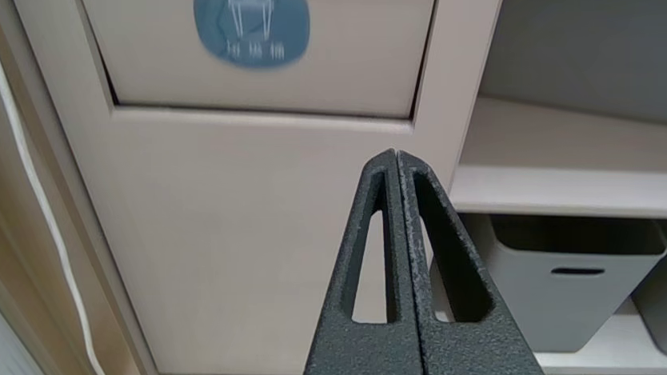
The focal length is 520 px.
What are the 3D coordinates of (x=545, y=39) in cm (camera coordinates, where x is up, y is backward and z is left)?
(20.1, -69.0, -28.8)

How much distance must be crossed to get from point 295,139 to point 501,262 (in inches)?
14.58

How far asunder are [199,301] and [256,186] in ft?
0.871

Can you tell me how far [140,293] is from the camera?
0.761 meters

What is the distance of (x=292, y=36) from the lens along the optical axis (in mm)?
475

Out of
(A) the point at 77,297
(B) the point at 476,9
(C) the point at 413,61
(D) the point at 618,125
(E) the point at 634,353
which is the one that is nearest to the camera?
(B) the point at 476,9

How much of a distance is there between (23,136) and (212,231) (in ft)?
0.823

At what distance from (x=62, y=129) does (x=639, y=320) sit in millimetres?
1024

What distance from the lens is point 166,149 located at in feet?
1.848

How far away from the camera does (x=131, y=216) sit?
0.642 meters

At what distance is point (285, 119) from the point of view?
53.6 centimetres

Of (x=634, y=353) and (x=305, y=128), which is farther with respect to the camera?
(x=634, y=353)

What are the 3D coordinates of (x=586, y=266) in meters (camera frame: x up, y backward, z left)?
(-0.114, -0.727, -0.364)

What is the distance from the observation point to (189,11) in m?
0.455

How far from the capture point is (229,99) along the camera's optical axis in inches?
21.15

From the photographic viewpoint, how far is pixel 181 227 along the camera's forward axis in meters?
0.654

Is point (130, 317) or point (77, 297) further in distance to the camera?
point (130, 317)

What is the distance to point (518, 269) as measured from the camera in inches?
28.92

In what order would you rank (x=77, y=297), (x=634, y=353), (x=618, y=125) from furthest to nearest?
(x=634, y=353) > (x=618, y=125) > (x=77, y=297)

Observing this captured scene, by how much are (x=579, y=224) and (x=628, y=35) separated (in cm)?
38.2

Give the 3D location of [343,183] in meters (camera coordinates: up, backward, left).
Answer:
(0.004, -0.592, -0.012)

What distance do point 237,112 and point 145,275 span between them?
32.2 cm

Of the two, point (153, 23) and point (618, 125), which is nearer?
point (153, 23)
